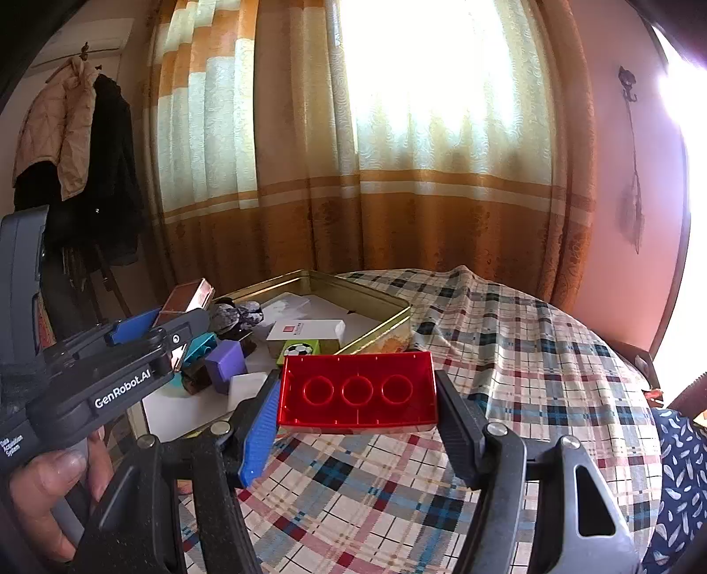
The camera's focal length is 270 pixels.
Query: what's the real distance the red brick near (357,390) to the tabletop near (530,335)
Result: 284 mm
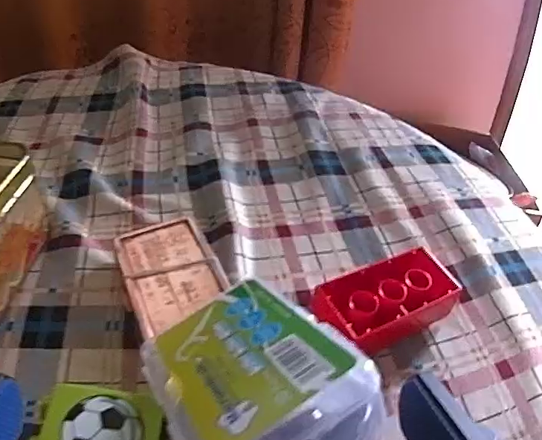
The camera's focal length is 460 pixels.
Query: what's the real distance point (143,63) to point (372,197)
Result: 226 mm
